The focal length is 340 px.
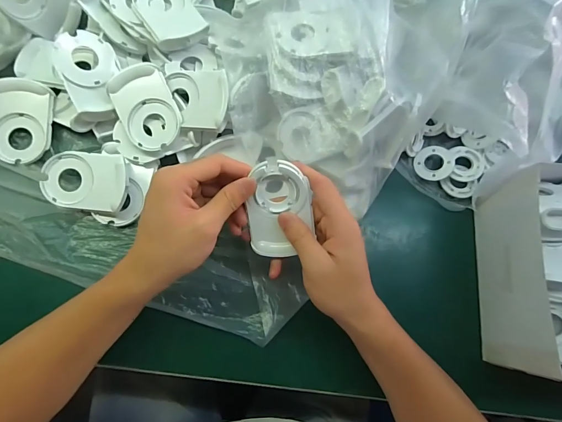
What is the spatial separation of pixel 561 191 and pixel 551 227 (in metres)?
0.068

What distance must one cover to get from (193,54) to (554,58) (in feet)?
1.203

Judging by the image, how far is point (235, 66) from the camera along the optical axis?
350mm

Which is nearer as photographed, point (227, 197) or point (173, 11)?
point (227, 197)

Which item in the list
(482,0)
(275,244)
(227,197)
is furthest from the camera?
(482,0)

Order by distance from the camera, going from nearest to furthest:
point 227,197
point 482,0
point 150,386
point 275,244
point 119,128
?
point 227,197, point 275,244, point 119,128, point 482,0, point 150,386

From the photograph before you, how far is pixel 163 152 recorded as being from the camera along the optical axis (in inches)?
13.65

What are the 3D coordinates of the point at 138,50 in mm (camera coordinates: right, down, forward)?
(-155, -174, 370)

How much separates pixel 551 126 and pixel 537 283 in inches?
7.43

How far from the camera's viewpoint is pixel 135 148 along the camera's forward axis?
1.128 ft

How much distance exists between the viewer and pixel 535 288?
0.313 metres

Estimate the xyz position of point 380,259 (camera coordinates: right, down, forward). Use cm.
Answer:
(11.2, 5.4, 38.1)

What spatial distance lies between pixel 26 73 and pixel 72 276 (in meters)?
0.221

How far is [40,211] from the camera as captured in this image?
32.8 centimetres

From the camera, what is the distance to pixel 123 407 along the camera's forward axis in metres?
0.442

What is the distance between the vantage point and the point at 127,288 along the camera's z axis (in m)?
0.256

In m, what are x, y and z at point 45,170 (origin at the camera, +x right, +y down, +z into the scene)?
(-0.234, -0.040, 0.338)

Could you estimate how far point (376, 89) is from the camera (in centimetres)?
31.2

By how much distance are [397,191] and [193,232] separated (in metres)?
0.257

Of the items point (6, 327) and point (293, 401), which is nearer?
point (6, 327)

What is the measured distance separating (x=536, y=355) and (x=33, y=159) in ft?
1.702

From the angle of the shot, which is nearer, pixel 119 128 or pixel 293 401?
pixel 119 128

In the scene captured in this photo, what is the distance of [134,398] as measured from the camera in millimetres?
449
